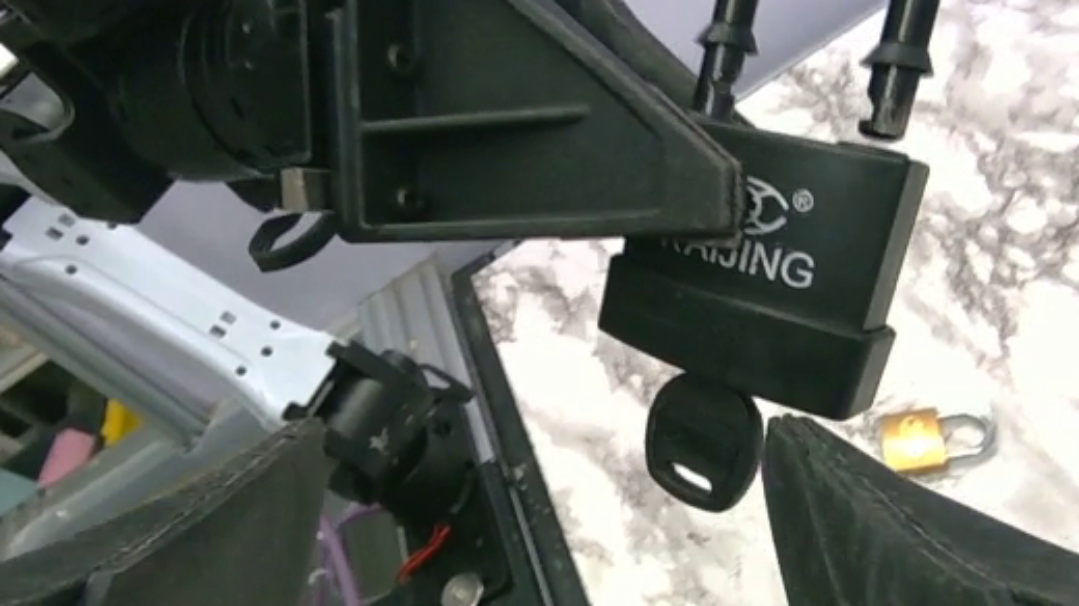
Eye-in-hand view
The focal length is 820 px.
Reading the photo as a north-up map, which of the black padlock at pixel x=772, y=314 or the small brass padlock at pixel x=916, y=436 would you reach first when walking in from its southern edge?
the small brass padlock

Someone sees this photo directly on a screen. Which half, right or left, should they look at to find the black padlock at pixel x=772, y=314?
right

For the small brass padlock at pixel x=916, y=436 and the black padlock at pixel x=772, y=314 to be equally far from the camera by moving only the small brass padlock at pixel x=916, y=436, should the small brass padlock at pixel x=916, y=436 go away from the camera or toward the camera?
toward the camera

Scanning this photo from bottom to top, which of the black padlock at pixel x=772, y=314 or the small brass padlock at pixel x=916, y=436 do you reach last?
the black padlock

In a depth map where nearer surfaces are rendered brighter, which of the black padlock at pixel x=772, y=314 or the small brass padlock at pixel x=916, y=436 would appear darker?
the small brass padlock

